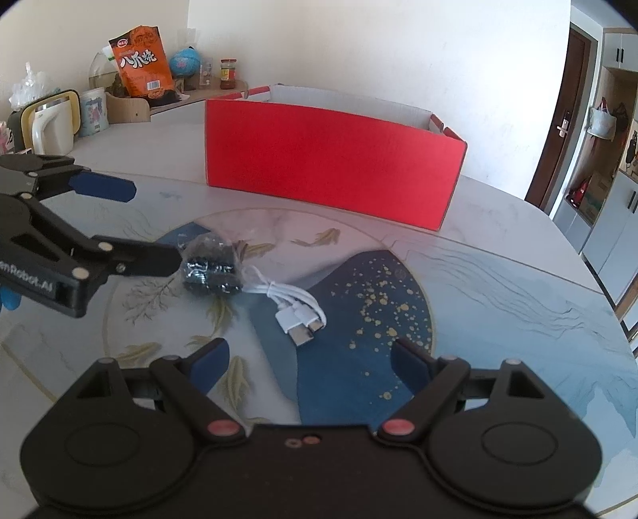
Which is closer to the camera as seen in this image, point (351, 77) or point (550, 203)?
point (351, 77)

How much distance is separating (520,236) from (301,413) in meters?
0.387

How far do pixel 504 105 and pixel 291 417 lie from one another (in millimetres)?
1263

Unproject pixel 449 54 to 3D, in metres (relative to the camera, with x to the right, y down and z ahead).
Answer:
(0.515, -0.816, 0.791)

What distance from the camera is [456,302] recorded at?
0.227m

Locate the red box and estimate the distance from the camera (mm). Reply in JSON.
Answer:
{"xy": [331, 167], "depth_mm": 291}

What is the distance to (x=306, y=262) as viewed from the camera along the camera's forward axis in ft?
0.802

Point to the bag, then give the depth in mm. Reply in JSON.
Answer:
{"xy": [211, 269], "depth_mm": 187}

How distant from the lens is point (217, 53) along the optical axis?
995 mm

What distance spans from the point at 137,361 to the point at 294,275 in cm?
13.2

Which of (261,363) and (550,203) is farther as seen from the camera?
(550,203)

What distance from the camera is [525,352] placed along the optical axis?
0.189 metres

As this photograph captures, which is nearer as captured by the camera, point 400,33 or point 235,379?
point 235,379

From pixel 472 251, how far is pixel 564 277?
0.523ft

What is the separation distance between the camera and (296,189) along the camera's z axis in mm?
317

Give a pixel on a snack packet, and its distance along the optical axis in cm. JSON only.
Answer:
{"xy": [141, 60], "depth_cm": 55.3}

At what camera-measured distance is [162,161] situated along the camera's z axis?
1.312 ft

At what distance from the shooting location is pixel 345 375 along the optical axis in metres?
0.167

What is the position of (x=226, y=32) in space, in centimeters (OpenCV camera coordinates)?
(-36.1, -103.4, 92.5)

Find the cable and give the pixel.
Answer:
(297, 307)

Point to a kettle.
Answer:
(48, 123)

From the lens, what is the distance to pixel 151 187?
1.074 ft
